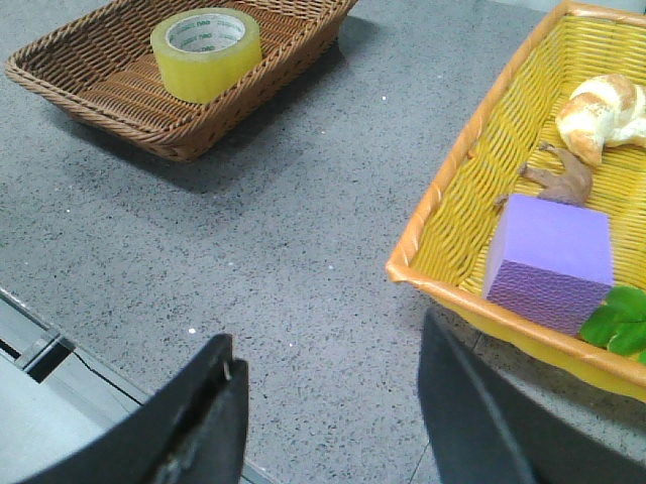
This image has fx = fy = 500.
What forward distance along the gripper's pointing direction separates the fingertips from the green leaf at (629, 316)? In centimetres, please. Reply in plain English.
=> Along the gripper's pointing direction, the green leaf at (629, 316) lies ahead of the fingertips by 17.3 centimetres.
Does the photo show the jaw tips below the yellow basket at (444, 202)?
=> Yes.
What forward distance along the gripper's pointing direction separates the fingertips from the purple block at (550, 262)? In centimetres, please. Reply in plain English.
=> Along the gripper's pointing direction, the purple block at (550, 262) lies ahead of the fingertips by 16.8 centimetres.
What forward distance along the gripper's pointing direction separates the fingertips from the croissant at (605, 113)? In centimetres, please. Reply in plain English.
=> Along the gripper's pointing direction, the croissant at (605, 113) lies ahead of the fingertips by 32.6 centimetres.
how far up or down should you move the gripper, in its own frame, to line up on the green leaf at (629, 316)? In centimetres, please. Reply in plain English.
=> The up/down offset of the green leaf at (629, 316) from the tool axis, in the gripper frame, is 8.6 centimetres down.
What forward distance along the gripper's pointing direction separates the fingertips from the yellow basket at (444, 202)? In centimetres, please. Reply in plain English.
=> Along the gripper's pointing direction, the yellow basket at (444, 202) lies ahead of the fingertips by 23.2 centimetres.
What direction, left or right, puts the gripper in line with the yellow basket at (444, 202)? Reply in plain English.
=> The yellow basket at (444, 202) lies to the gripper's right.
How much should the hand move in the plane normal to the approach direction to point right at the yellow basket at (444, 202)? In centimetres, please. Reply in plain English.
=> To line the gripper up with the yellow basket at (444, 202) in its own frame, it should move 8.2 centimetres to the right and 3.2 centimetres down.
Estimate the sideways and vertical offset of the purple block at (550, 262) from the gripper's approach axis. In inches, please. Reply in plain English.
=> The sideways and vertical offset from the gripper's axis to the purple block at (550, 262) is 5.1 inches to the right and 1.9 inches down.
